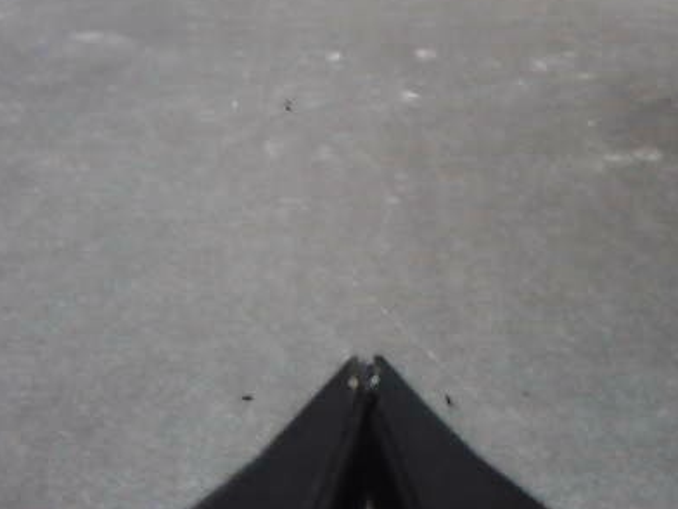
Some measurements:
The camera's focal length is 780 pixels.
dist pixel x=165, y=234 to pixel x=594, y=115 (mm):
263
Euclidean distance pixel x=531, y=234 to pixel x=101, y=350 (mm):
196
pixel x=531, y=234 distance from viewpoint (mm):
365
